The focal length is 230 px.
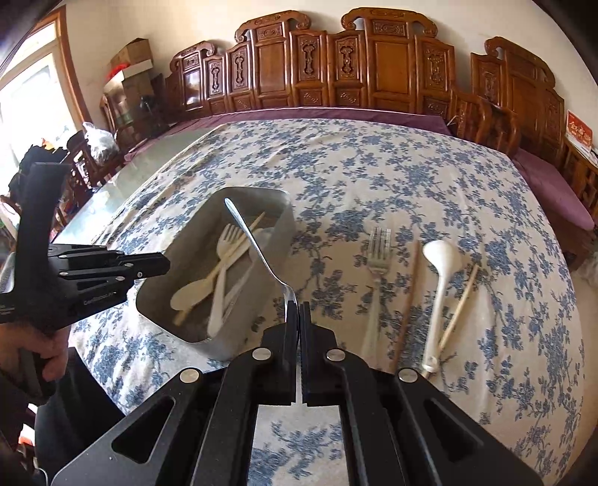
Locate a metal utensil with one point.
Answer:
(254,243)

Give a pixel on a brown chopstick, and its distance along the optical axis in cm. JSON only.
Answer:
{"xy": [411, 286], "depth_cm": 23.2}

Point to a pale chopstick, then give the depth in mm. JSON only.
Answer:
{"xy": [459, 306], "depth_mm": 201}

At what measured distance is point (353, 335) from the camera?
0.208 m

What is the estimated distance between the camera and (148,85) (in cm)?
127.2

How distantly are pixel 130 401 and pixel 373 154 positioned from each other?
1.886 feet

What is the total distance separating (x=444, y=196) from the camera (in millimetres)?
323

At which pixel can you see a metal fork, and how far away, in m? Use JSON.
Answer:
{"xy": [379, 248], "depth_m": 0.273}

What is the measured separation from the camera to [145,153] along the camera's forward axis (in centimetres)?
75.0

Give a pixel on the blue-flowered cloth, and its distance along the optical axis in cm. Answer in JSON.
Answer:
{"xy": [373, 168], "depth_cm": 39.6}

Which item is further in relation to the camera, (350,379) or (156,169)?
(156,169)

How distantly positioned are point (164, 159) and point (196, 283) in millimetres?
590

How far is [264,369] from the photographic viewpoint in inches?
2.90

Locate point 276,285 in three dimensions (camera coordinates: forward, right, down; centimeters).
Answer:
(25.8, -2.5, 3.7)

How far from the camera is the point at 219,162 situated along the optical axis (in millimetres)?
503

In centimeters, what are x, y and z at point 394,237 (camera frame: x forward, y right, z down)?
(28.1, 12.5, -1.9)

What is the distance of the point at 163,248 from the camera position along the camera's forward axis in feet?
1.074

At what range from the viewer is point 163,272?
19.9 centimetres

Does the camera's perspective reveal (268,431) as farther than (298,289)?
No

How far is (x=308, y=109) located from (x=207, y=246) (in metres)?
1.100

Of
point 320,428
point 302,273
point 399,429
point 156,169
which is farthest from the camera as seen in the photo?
point 156,169

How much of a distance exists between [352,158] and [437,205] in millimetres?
197

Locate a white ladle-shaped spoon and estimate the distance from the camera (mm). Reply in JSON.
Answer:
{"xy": [441, 269], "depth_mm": 218}
